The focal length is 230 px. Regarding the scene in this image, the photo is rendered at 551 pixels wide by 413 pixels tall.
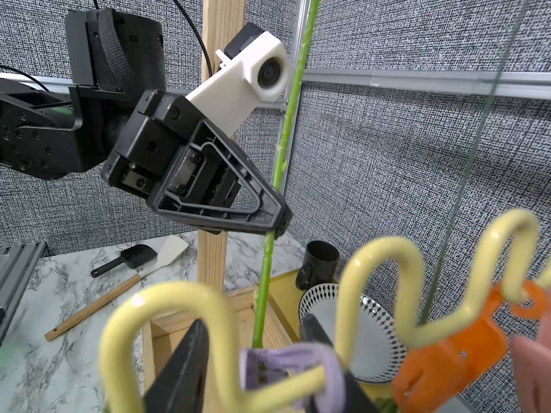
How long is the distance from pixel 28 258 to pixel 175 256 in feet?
1.200

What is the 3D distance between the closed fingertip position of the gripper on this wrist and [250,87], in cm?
14.3

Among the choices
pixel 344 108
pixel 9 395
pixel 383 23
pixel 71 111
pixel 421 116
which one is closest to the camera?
pixel 71 111

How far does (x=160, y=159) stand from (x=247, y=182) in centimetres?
5.9

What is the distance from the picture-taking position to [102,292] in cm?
49.5

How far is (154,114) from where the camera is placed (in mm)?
132

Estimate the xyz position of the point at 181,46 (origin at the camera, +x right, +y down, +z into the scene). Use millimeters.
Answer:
(-244, -386, 566)

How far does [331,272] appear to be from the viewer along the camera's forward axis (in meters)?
0.578

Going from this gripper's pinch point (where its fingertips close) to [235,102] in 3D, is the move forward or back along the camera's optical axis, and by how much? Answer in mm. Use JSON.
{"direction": "forward", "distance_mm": 68}

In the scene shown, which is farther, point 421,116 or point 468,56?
point 421,116

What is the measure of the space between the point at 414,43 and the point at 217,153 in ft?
1.715

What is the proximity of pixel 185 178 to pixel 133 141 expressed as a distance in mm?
36

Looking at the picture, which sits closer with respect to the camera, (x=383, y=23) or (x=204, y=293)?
(x=204, y=293)

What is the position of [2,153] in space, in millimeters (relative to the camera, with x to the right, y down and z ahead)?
(-237, -43, 177)

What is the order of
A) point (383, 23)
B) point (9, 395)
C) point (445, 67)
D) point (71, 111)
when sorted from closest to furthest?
point (71, 111), point (9, 395), point (445, 67), point (383, 23)

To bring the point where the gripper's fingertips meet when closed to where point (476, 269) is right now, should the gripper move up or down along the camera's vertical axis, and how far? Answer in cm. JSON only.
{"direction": "up", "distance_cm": 2.3}

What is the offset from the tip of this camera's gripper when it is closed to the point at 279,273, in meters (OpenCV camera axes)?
(0.017, 0.126, 0.563)

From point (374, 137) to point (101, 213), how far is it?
774 mm

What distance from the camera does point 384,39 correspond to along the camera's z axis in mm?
525

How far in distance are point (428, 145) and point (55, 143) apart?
578 mm

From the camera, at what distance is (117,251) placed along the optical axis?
614 millimetres

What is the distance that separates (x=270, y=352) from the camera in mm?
86

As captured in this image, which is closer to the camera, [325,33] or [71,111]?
[71,111]

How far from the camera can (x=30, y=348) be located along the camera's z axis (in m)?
0.373

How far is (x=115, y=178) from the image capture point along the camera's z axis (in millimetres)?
132

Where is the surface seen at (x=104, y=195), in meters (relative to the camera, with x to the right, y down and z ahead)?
(-0.497, -0.030, 0.622)

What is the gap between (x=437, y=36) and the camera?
444 mm
